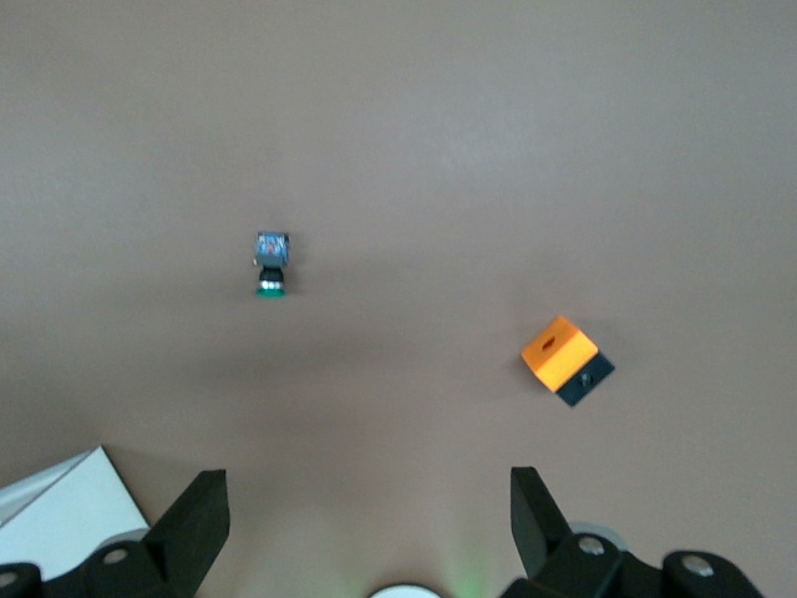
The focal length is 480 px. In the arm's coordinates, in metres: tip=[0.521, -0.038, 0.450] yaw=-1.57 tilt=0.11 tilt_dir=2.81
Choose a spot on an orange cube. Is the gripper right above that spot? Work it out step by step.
Orange cube: at (565, 361)
Spot straight below the gripper: (402, 268)
Error right in the image ~ 0.188 m
Error up in the image ~ -0.097 m
Image right, in the arm's axes = (cos(yaw), sin(yaw)) = (cos(-1.57), sin(-1.57)) = (0.001, -1.000)
Image up, in the arm's axes = (-sin(yaw), cos(yaw)) = (1.000, 0.001)
Move = error right * image right + error up * image up = 0.188 * (0.001, -1.000) + (-0.097) * (1.000, 0.001) = (-0.097, -0.188) m
Target = tip + move = (0.521, -0.038) + (-0.097, -0.188) = (0.424, -0.226) m
Length of the move = sqrt((-0.097)**2 + (-0.188)**2) = 0.212 m
Lined up (within 0.02 m)? 0.212 >= 0.02, so no
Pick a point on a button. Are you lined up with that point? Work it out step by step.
Button: at (272, 264)
Spot straight below the gripper: (402, 268)
Error right in the image ~ -0.155 m
Error up in the image ~ 0.010 m
Image right, in the arm's axes = (cos(yaw), sin(yaw)) = (cos(-1.57), sin(-1.57)) = (0.001, -1.000)
Image up, in the arm's axes = (-sin(yaw), cos(yaw)) = (1.000, 0.001)
Move = error right * image right + error up * image up = -0.155 * (0.001, -1.000) + 0.010 * (1.000, 0.001) = (0.010, 0.155) m
Target = tip + move = (0.521, -0.038) + (0.010, 0.155) = (0.531, 0.117) m
Length of the move = sqrt(0.010**2 + 0.155**2) = 0.155 m
Lined up (within 0.02 m)? 0.155 >= 0.02, so no
